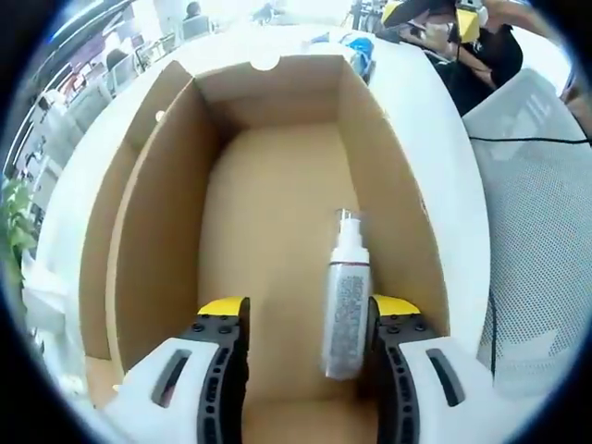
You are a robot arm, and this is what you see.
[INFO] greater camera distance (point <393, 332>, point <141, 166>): Point <141, 166>
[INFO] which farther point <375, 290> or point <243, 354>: Point <375, 290>
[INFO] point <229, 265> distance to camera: 15cm
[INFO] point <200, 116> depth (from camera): 16cm
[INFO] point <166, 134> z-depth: 12cm
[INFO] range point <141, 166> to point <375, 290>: 19cm
